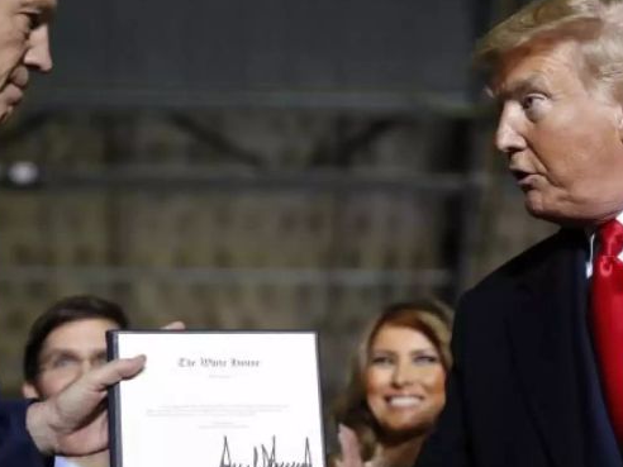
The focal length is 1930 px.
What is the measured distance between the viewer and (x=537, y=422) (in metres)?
2.95

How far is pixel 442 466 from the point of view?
10.4 ft

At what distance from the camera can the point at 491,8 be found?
21.7 feet

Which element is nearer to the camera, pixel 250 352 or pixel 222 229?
pixel 250 352

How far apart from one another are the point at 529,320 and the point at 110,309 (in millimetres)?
1781

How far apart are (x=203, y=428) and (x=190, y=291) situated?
429 cm

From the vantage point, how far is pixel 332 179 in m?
6.83

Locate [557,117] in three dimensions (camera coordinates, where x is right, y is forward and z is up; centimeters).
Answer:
(37, 293, 18)

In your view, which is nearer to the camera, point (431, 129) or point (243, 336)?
point (243, 336)

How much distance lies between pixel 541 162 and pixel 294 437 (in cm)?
57

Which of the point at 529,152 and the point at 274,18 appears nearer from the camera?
the point at 529,152

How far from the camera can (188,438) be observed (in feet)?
9.03

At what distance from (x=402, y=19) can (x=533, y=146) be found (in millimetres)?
3907

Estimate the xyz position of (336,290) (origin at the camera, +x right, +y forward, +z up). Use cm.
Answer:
(9, 710, -21)

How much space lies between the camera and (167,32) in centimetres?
685

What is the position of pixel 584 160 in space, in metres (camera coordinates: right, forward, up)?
(0.41, 2.91, 0.11)

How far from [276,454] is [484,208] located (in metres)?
4.08

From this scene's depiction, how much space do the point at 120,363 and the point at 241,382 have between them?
203mm

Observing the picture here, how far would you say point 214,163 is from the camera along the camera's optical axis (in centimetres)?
693

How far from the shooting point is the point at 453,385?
126 inches

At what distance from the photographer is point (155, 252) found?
708 centimetres
